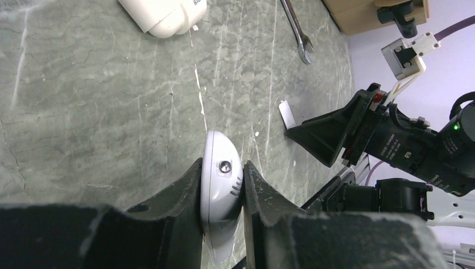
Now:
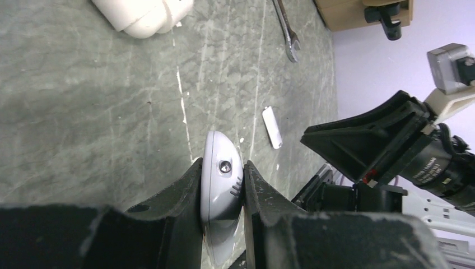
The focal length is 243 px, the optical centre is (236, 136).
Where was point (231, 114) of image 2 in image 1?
[245, 109]
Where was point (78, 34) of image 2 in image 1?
[113, 36]
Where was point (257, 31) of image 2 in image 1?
[269, 35]
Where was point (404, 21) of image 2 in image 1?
[419, 18]
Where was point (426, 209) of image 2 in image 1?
[455, 205]
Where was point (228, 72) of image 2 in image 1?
[242, 71]
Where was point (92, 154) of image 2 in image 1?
[124, 134]
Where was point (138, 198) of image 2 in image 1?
[161, 177]
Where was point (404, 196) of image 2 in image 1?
[428, 192]
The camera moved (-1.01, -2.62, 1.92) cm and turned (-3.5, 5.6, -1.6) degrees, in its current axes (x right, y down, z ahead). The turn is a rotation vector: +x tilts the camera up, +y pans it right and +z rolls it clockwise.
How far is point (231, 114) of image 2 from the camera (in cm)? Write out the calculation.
Same point in image 1: (245, 109)
Lens distortion: small
Without the rotation = (245, 109) rotated by (3.5, -5.6, 1.6) degrees = (222, 94)
Shift in y = 94 − 114 = -20 px
Pixels from centre = 94 − 136 = -42 px
Depth = (focal length × move down − pixels from centre × move ahead) ÷ shift = (243 × (-2.62) − (-42) × 1.92) ÷ (-20) = (-636.66 − (-80.64)) ÷ (-20) = -556.02 ÷ (-20) = 27.8 cm
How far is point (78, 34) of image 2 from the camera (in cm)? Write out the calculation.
Same point in image 1: (113, 36)
Lens distortion: small
Without the rotation = (113, 36) rotated by (3.5, -5.6, 1.6) degrees = (81, 8)
Shift in y = 8 − 34 = -26 px
Pixels from centre = 8 − 136 = -128 px
Depth = (focal length × move down − pixels from centre × move ahead) ÷ shift = (243 × (-2.62) − (-128) × 1.92) ÷ (-26) = (-636.66 − (-245.76)) ÷ (-26) = -390.9 ÷ (-26) = 15.0 cm
